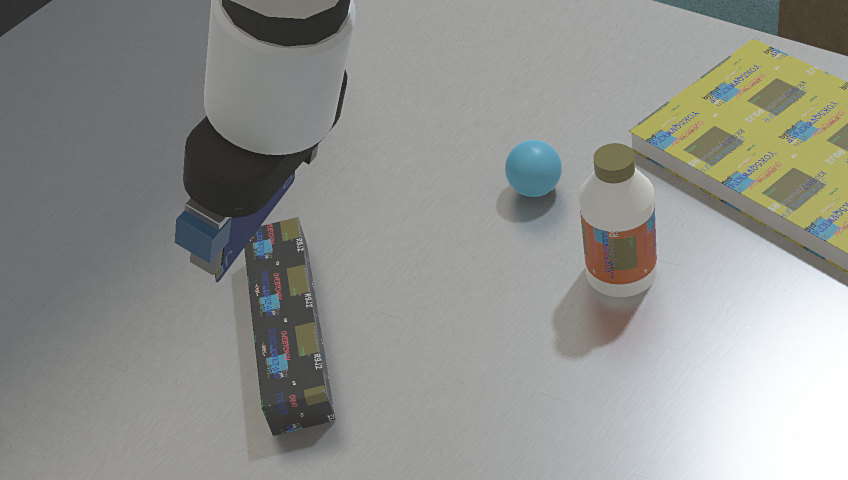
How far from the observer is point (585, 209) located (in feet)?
3.082

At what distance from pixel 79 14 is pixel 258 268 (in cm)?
53.7

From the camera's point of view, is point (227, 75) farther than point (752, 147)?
No

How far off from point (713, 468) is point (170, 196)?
0.563 metres

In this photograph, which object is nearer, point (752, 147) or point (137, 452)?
point (137, 452)

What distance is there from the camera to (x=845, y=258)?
96.2cm

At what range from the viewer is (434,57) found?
1.246 metres

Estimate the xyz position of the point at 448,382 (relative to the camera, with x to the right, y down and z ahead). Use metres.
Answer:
(0.019, 0.109, 0.955)

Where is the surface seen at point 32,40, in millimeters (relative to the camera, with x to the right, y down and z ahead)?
(-434, -221, 1385)

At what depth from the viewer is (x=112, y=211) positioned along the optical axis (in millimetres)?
1158

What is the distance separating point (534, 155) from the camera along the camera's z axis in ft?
3.444

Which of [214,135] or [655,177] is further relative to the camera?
[655,177]

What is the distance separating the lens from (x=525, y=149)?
105.5cm

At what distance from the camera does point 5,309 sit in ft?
3.572

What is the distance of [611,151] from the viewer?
924 mm

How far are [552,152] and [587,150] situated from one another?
68mm

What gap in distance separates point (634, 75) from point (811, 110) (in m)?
0.176
